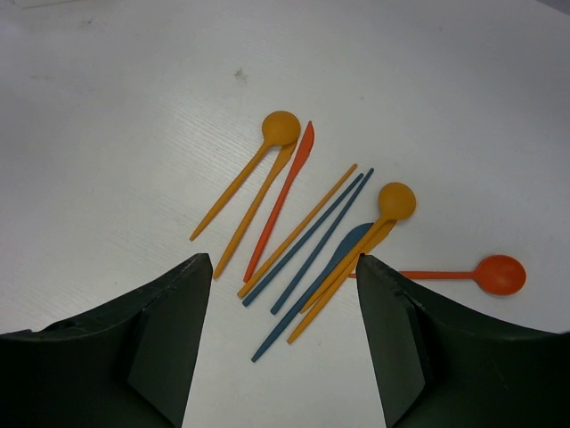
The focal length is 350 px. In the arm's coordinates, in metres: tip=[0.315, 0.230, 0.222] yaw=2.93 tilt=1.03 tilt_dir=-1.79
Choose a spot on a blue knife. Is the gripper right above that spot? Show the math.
Blue knife: pixel (346, 245)
Spot straight below the gripper: (281, 269)
Error right in the image ≈ 0.068 m
Error up in the image ≈ 0.025 m
Image right, in the arm's axes = (cos(yaw), sin(yaw)) = (cos(2.93), sin(2.93)) = (-0.978, 0.210)
Image up, in the arm's axes = (-sin(yaw), cos(yaw)) = (-0.210, -0.978)
Move = error right * image right + error up * image up = 0.068 * (-0.978, 0.210) + 0.025 * (-0.210, -0.978) = (-0.072, -0.010) m
New position = tip + move = (0.315, 0.230) + (-0.072, -0.010) = (0.243, 0.220) m
Distance to move = sqrt((-0.072)^2 + (-0.010)^2) = 0.073 m
Lined up (within 0.02 m)? 0.073 >= 0.02, so no
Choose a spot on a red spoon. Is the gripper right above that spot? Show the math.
Red spoon: pixel (499, 274)
Spot straight below the gripper: (281, 269)
Error right in the image ≈ 0.219 m
Error up in the image ≈ -0.005 m
Image right, in the arm's axes = (cos(yaw), sin(yaw)) = (cos(2.93), sin(2.93)) = (-0.978, 0.210)
Image up, in the arm's axes = (-sin(yaw), cos(yaw)) = (-0.210, -0.978)
Move = error right * image right + error up * image up = 0.219 * (-0.978, 0.210) + (-0.005) * (-0.210, -0.978) = (-0.213, 0.051) m
New position = tip + move = (0.315, 0.230) + (-0.213, 0.051) = (0.102, 0.281) m
Distance to move = sqrt((-0.213)^2 + 0.051^2) = 0.219 m
Lined up (within 0.02 m)? 0.219 >= 0.02, so no
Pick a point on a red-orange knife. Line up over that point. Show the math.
Red-orange knife: pixel (302, 152)
Spot straight below the gripper: (281, 269)
Error right in the image ≈ 0.023 m
Error up in the image ≈ 0.127 m
Image right, in the arm's axes = (cos(yaw), sin(yaw)) = (cos(2.93), sin(2.93)) = (-0.978, 0.210)
Image up, in the arm's axes = (-sin(yaw), cos(yaw)) = (-0.210, -0.978)
Move = error right * image right + error up * image up = 0.023 * (-0.978, 0.210) + 0.127 * (-0.210, -0.978) = (-0.049, -0.119) m
New position = tip + move = (0.315, 0.230) + (-0.049, -0.119) = (0.266, 0.111) m
Distance to move = sqrt((-0.049)^2 + (-0.119)^2) = 0.129 m
Lined up before moving (within 0.02 m)? 0.129 >= 0.02, so no
